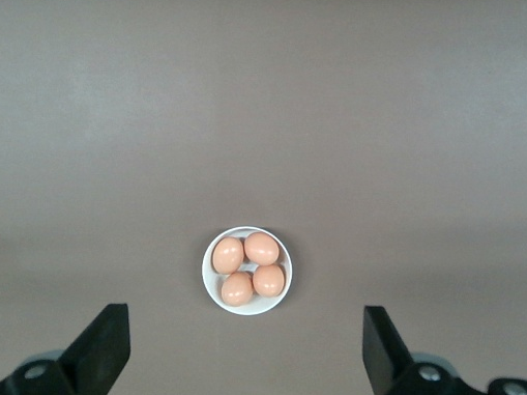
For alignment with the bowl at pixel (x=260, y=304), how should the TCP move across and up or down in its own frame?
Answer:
0.7 cm left; 16.3 cm down.
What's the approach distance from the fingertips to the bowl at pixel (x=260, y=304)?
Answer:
35.4 cm forward.
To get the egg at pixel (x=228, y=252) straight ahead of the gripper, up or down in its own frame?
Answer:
Down.
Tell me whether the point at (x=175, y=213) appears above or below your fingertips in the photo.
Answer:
Above.
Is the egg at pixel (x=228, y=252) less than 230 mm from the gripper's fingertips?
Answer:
no
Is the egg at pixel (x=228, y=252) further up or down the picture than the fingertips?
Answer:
Up.
